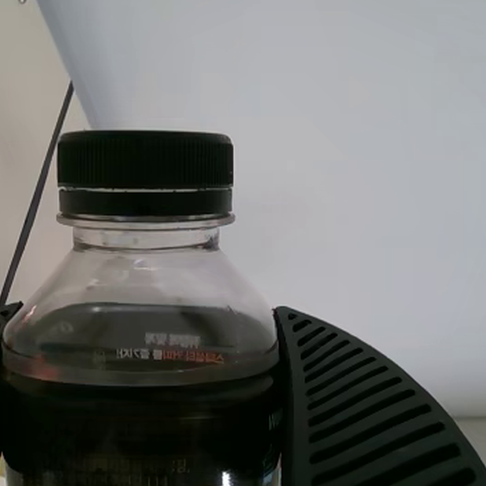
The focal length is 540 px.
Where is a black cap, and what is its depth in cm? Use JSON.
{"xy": [113, 173], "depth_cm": 10.2}
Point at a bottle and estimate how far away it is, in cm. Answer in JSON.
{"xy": [137, 400], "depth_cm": 9.5}
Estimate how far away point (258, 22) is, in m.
0.513
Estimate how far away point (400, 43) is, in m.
0.496
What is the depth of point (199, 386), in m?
0.096
